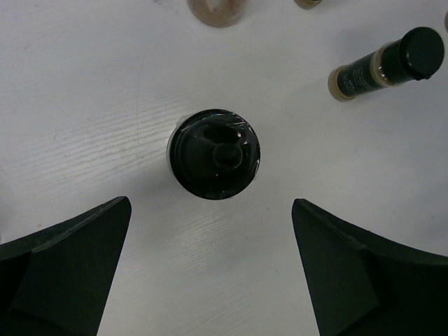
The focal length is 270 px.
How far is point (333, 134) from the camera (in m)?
0.318
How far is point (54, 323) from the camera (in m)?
0.086
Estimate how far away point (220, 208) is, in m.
0.294
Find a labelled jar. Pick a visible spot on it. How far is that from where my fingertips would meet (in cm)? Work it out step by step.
Where the fingertips would meet: at (211, 203), depth ≈ 14.9 cm
Labelled jar: at (217, 13), depth ≈ 27.8 cm
Forward = object depth − fingertip depth = 27.8 − 14.9 = 12.9 cm
Right of the fingertips ≈ 0.2 cm
Down from the fingertips ≈ -18.0 cm
Distance = √(forward² + right² + down²) = √(12.9² + 0.2² + (-18.0)²) = 22.1 cm
